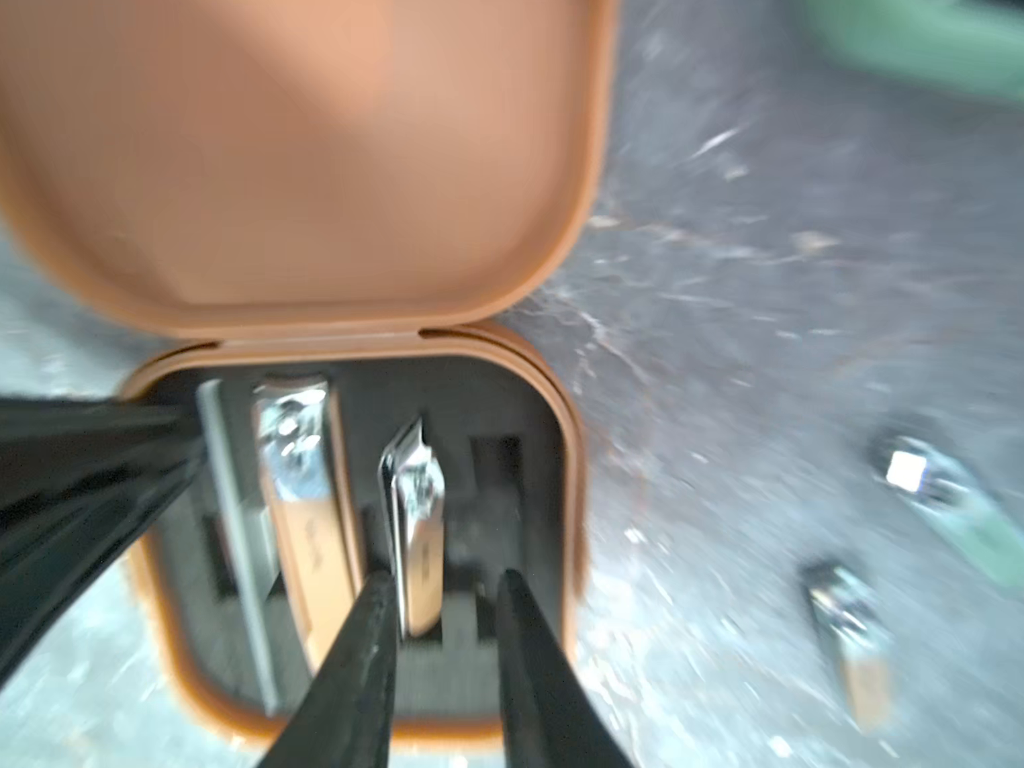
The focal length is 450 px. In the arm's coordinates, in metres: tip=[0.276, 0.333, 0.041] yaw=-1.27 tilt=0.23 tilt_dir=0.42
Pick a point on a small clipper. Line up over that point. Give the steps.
Small clipper: at (411, 475)
Going straight down, the gripper lands at: (454, 536)
Offset right in the image: about -0.011 m
Offset up in the image: about 0.016 m
Image right, in the arm's axes = (cos(yaw), sin(yaw)) = (cos(-1.27), sin(-1.27)) = (0.296, -0.955)
Image up, in the arm's axes = (-sin(yaw), cos(yaw)) = (0.955, 0.296)
Move = offset right * image right + offset up * image up = -0.011 * (0.296, -0.955) + 0.016 * (0.955, 0.296) = (0.012, 0.015) m
Target = tip + move = (0.276, 0.333) + (0.012, 0.015) = (0.288, 0.348) m
Distance to move = sqrt(0.012^2 + 0.015^2) = 0.019 m
Lined up before the move (within 0.02 m)? 0.019 < 0.02, so yes
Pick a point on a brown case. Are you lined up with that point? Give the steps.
Brown case: at (291, 156)
Going straight down, the gripper lands at: (454, 536)
Offset right in the image: about -0.037 m
Offset up in the image: about 0.087 m
Image right, in the arm's axes = (cos(yaw), sin(yaw)) = (cos(-1.27), sin(-1.27)) = (0.296, -0.955)
Image up, in the arm's axes = (-sin(yaw), cos(yaw)) = (0.955, 0.296)
Move = offset right * image right + offset up * image up = -0.037 * (0.296, -0.955) + 0.087 * (0.955, 0.296) = (0.072, 0.061) m
Target = tip + move = (0.276, 0.333) + (0.072, 0.061) = (0.348, 0.394) m
Distance to move = sqrt(0.072^2 + 0.061^2) = 0.094 m
Lined up (within 0.02 m)? 0.094 >= 0.02, so no
